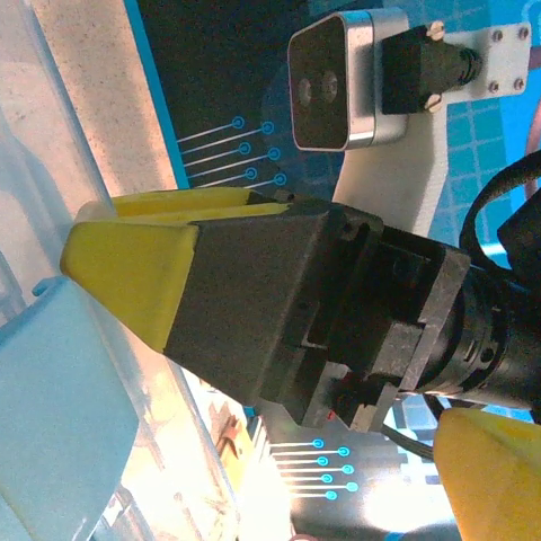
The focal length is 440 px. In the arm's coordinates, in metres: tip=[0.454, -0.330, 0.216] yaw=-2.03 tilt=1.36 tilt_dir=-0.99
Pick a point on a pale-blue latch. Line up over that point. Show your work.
Pale-blue latch: at (40, 406)
Spot straight below the gripper: (60, 441)
Offset right in the image ≈ -0.010 m
Offset up in the image ≈ 0.006 m
Image right, in the arm's axes = (cos(yaw), sin(yaw)) = (cos(-2.03), sin(-2.03)) = (-0.443, -0.896)
Image up, in the arm's axes = (-sin(yaw), cos(yaw)) = (0.896, -0.443)
Move = offset right * image right + offset up * image up = -0.010 * (-0.443, -0.896) + 0.006 * (0.896, -0.443) = (0.010, 0.006) m
Goal = tip + move = (0.454, -0.330) + (0.010, 0.006) = (0.464, -0.324) m
Length of the move = sqrt(0.010^2 + 0.006^2) = 0.012 m
Lined up before the move (within 0.02 m)? 0.012 < 0.02, so yes
